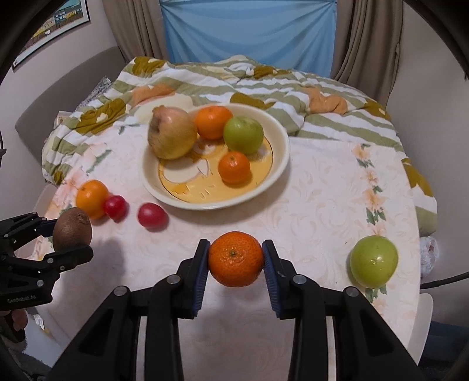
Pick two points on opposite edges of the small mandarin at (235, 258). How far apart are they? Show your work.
Actual span ≈ 3.5 cm
Opposite edges: (231, 231), (240, 287)
Apparent span = sqrt((240 - 231)^2 + (287 - 231)^2) = 57 px
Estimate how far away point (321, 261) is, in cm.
16.6
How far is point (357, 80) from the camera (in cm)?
82.2
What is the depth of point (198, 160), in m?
0.242
